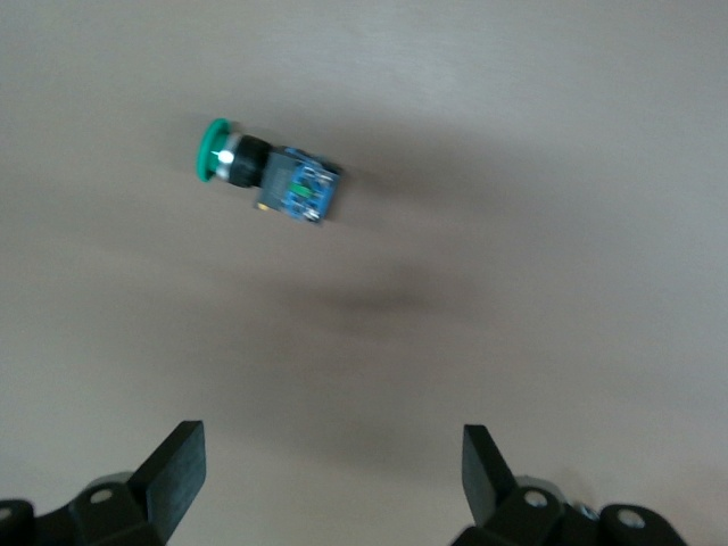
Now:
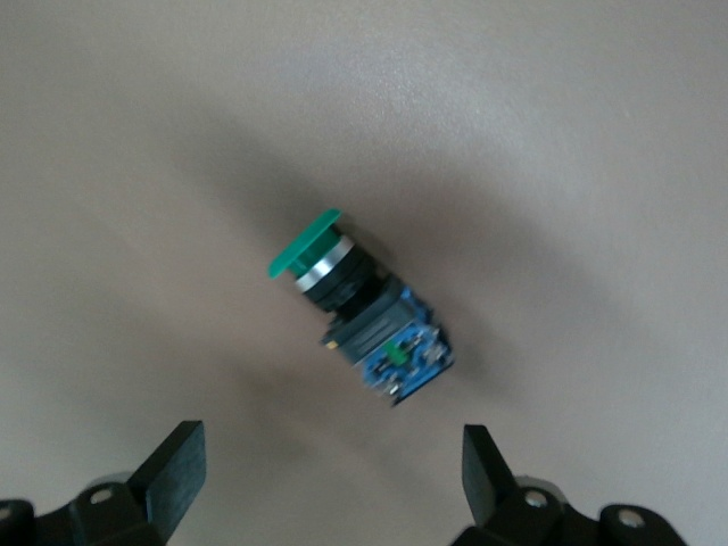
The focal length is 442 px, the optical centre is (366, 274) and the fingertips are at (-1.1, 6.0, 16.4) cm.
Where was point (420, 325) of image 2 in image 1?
[305, 163]
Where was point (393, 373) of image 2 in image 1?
[307, 204]
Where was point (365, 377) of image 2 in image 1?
[292, 214]
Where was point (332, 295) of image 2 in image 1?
[243, 171]
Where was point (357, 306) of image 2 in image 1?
[261, 172]
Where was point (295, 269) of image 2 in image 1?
[212, 167]
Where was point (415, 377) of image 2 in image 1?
[323, 199]
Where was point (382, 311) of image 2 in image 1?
[277, 165]
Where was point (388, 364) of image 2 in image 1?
[300, 199]
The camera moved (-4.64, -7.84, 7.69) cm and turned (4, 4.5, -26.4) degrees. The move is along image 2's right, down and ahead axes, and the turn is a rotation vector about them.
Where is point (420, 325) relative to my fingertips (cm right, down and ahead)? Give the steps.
Match in image 1: (305, 163)
Lens distortion: small
Without the rotation = (305, 163) rotated by (-4, -4.5, 26.4) degrees = (320, 170)
Shift in y = 170 − 325 = -155 px
Pixels from centre = 170 − 274 = -104 px
Depth = (focal length × move down − pixels from centre × move ahead) ÷ shift = (442 × (-7.84) − (-104) × 7.69) ÷ (-155) = (-3465.28 − (-799.76)) ÷ (-155) = -2665.52 ÷ (-155) = 17.2 cm
Right of the camera = (x − centre x) × depth ÷ focal length = (420 − 366) × 17.2 ÷ 442 = 2.1 cm
Down from the camera = (y − centre y) × depth ÷ focal length = (325 − 274) × 17.2 ÷ 442 = 2.0 cm
From the fingertips = (right, down, depth) − fingertips = (2.1, 2.0, 17.2) − (-1.1, 6.0, 16.4) = (3.2, -4.0, 0.8) cm
Would the fingertips close on that exact spot? no
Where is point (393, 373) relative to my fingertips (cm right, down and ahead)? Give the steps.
Match in image 1: (307, 204)
Lens distortion: small
Without the rotation = (307, 204) rotated by (-4, -4.5, 26.4) degrees = (304, 207)
Shift in y = 207 − 373 = -166 px
Pixels from centre = 207 − 274 = -67 px
Depth = (focal length × move down − pixels from centre × move ahead) ÷ shift = (442 × (-7.84) − (-67) × 7.69) ÷ (-166) = (-3465.28 − (-515.23)) ÷ (-166) = -2950.05 ÷ (-166) = 17.8 cm
Right of the camera = (x − centre x) × depth ÷ focal length = (393 − 366) × 17.8 ÷ 442 = 1.1 cm
Down from the camera = (y − centre y) × depth ÷ focal length = (373 − 274) × 17.8 ÷ 442 = 4.0 cm
From the fingertips = (right, down, depth) − fingertips = (1.1, 4.0, 17.8) − (-1.1, 6.0, 16.4) = (2.2, -2.0, 1.4) cm
Would the fingertips close on that exact spot? no
